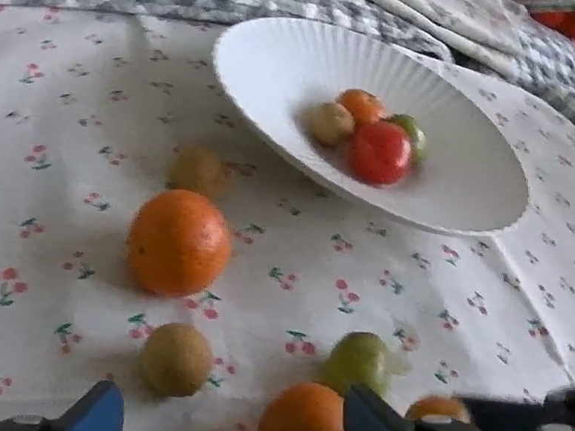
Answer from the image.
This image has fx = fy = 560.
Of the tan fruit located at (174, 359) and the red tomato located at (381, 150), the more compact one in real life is the tan fruit.
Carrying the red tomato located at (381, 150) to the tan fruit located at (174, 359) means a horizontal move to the left in the frame.
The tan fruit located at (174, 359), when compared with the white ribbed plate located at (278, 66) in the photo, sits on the left.
